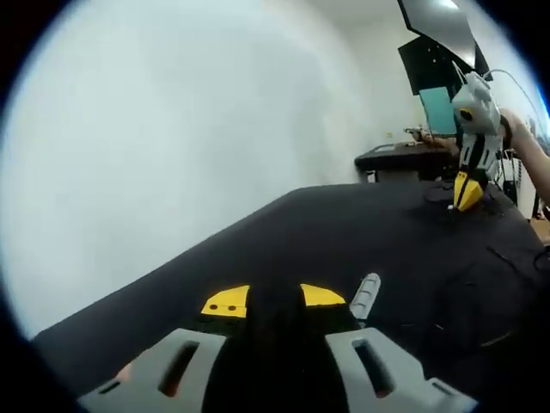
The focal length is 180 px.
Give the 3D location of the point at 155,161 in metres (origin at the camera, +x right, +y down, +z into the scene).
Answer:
(-0.274, -0.102, 0.329)

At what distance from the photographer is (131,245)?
0.948 feet

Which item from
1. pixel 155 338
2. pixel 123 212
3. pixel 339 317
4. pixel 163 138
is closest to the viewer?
pixel 339 317

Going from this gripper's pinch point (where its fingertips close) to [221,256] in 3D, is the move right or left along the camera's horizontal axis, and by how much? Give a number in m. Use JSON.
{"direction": "left", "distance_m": 0.104}

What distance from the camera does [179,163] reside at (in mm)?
373

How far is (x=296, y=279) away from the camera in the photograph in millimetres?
212

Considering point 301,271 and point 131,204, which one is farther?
point 131,204

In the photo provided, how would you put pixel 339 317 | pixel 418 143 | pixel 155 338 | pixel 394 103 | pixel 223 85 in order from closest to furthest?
pixel 339 317
pixel 155 338
pixel 223 85
pixel 418 143
pixel 394 103

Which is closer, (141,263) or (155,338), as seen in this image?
(155,338)

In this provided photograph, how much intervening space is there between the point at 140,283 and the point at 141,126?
1.114 feet

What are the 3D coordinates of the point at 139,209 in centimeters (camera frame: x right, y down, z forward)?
(-29.8, 0.5, 30.6)

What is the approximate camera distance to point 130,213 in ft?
0.949

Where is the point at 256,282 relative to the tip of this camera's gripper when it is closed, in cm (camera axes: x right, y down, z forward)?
(-2.7, 4.9, 9.9)

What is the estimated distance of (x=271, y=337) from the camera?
5.29 inches

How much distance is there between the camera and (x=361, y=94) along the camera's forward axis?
142.8cm

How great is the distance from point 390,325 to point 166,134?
504mm

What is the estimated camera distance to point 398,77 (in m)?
1.351

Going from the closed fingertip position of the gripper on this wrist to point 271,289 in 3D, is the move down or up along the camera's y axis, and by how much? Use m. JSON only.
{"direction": "down", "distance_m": 0.049}

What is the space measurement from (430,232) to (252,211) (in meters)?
0.458

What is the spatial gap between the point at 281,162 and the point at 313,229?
36.4 cm

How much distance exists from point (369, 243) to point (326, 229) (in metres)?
0.098

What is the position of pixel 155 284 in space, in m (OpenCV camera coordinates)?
(-0.230, 0.144, 0.259)

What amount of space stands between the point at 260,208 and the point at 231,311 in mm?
487

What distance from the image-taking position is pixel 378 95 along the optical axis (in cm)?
159.1

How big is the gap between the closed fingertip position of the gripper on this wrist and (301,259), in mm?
135

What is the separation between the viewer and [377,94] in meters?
1.589

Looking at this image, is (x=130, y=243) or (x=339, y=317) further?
(x=130, y=243)
